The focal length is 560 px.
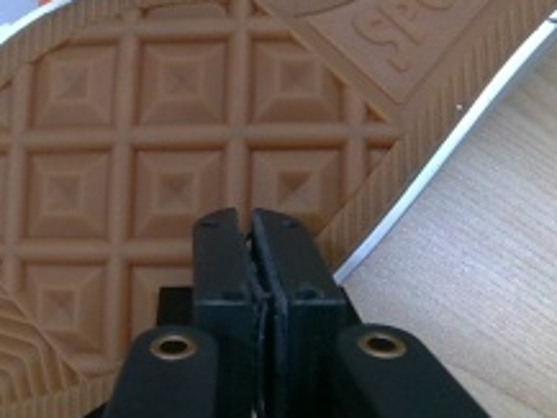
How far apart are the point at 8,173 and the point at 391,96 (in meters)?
0.082

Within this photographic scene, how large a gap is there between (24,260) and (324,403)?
0.070 m

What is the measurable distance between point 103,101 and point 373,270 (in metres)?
0.095

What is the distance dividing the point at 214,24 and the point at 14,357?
0.081 meters

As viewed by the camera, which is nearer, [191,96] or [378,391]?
[378,391]

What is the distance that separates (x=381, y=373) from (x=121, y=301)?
47 millimetres

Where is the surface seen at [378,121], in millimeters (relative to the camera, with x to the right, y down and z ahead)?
(20, -18, 118)

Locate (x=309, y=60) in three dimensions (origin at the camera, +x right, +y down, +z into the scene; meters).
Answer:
(0.006, -0.031, 0.119)

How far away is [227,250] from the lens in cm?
8.6

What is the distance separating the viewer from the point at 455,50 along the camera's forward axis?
0.120 meters

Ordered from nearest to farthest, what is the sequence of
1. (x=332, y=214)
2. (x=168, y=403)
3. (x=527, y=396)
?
1. (x=168, y=403)
2. (x=332, y=214)
3. (x=527, y=396)

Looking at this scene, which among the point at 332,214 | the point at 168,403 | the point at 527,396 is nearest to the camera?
the point at 168,403

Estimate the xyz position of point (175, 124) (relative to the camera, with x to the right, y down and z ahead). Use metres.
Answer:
(-0.022, -0.018, 0.116)

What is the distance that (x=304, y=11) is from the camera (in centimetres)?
12.1

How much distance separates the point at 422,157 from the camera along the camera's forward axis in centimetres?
11.7

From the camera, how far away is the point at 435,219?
0.179m

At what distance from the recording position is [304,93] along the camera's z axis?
0.117 m

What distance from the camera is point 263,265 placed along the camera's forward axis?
0.086 meters

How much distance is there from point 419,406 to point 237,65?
0.079 metres

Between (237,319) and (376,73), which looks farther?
(376,73)

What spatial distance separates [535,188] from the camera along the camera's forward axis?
18.8 centimetres

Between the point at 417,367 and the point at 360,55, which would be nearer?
the point at 417,367

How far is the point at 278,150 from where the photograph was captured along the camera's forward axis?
113 mm
